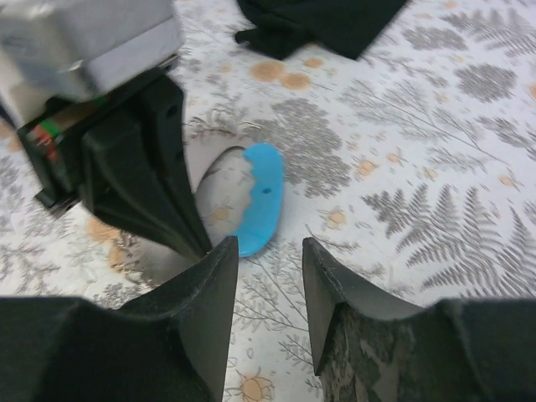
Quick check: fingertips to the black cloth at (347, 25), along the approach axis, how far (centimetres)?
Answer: Approx. 33.2cm.
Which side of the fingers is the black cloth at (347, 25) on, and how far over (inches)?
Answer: Estimate: 3.6in right.
